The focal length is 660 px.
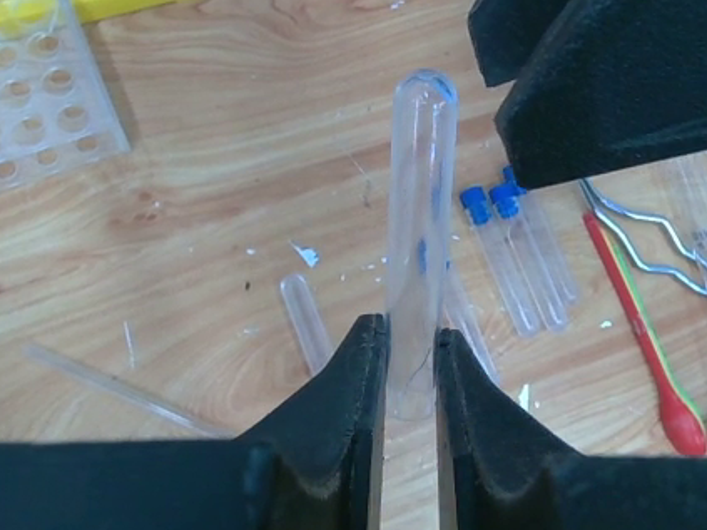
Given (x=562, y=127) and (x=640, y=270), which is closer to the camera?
(x=562, y=127)

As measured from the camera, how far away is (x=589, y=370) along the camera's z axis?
34.2 centimetres

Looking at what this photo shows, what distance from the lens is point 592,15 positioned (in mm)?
70

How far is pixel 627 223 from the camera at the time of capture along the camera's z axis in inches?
14.35

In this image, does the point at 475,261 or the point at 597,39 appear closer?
the point at 597,39

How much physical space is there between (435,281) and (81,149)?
25.1 cm

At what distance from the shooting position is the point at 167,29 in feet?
1.165

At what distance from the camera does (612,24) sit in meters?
0.069

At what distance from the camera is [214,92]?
0.351 m

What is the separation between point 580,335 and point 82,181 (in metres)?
0.268

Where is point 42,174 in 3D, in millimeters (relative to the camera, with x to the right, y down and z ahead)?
(-149, -44, 328)

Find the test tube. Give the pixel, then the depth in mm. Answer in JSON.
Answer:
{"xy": [422, 188], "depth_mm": 133}

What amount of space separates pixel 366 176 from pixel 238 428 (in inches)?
5.65

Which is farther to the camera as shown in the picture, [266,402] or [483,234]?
[483,234]

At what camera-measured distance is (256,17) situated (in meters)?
0.364

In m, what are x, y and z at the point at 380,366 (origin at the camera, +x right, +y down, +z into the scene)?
(0.005, 0.018, 0.118)

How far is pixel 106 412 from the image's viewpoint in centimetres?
30.8

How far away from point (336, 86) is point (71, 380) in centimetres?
19.9

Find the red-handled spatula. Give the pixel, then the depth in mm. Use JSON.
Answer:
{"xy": [640, 338], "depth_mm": 346}
